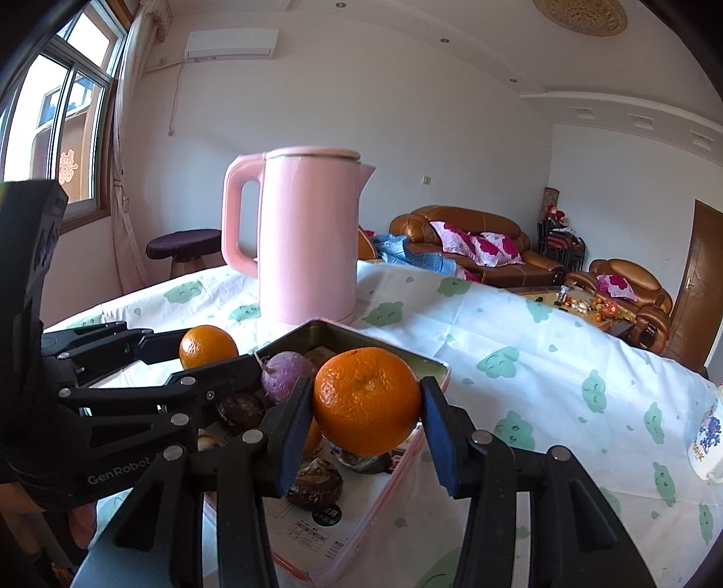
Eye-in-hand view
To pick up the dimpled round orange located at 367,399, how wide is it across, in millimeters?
42 millimeters
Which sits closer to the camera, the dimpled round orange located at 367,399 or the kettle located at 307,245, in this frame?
the dimpled round orange
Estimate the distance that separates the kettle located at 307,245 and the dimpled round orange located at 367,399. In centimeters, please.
25 centimeters
